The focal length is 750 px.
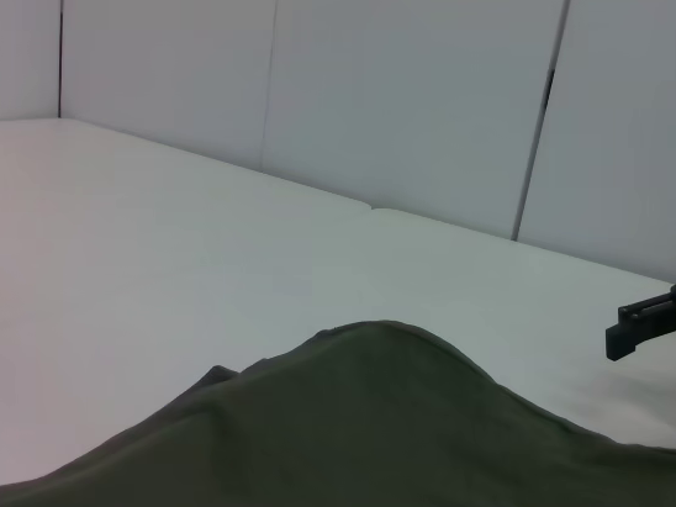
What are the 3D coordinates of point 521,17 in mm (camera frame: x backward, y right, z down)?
(-779, 189, -244)

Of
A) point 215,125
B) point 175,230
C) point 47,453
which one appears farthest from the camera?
point 215,125

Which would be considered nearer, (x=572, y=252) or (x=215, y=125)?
(x=572, y=252)

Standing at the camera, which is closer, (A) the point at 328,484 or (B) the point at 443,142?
(A) the point at 328,484

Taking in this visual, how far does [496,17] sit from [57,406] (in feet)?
1.95

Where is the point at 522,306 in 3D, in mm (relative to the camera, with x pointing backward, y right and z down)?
(-654, 160, 46)

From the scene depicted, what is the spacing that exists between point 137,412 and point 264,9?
65.0cm

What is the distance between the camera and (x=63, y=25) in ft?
3.63

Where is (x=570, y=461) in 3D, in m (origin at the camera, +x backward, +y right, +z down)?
(-0.419, 0.129, 0.116)

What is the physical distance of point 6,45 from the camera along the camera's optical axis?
1027 millimetres

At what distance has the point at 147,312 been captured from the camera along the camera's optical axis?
540mm

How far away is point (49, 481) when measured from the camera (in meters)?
0.34

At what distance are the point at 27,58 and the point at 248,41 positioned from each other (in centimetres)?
33.5

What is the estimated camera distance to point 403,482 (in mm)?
383

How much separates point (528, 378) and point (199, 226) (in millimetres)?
370

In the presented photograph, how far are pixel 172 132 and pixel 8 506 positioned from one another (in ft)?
2.60

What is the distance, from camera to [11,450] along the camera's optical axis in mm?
370

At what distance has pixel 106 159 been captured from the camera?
95.2 centimetres

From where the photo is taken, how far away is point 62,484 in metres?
0.34

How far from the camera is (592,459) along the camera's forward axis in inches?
16.68

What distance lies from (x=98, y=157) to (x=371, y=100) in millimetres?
353

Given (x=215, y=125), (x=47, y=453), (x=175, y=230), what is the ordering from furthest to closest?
(x=215, y=125)
(x=175, y=230)
(x=47, y=453)
